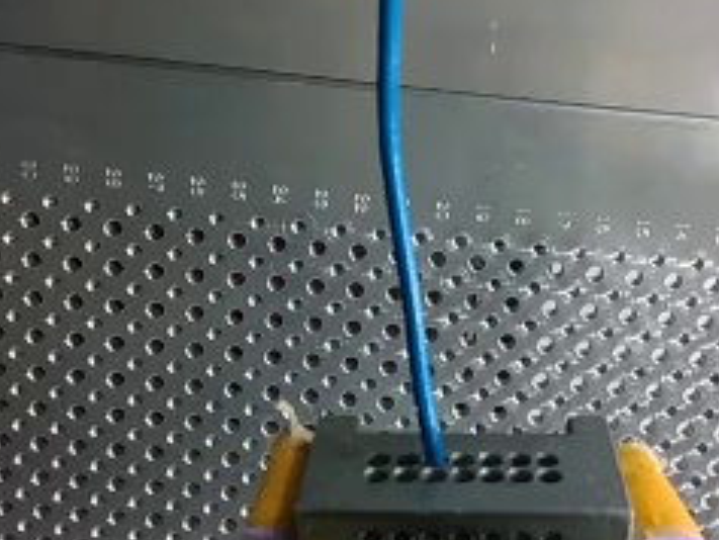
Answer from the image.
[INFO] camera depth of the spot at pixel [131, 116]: 17.8 in
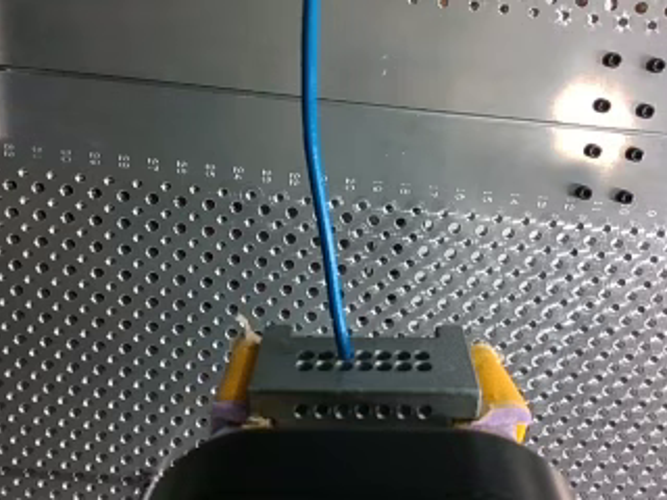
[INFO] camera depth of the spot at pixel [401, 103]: 17.0 in
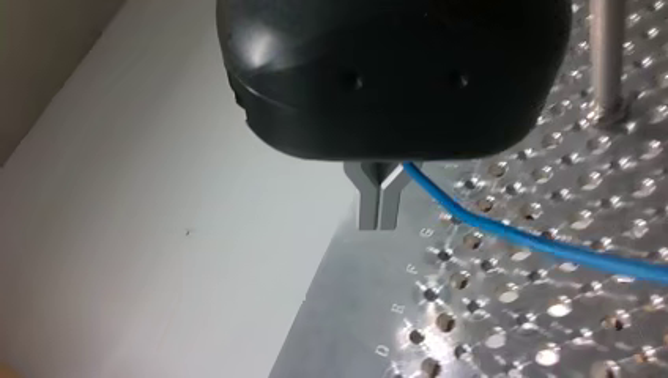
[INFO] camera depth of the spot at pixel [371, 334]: 8.6 in
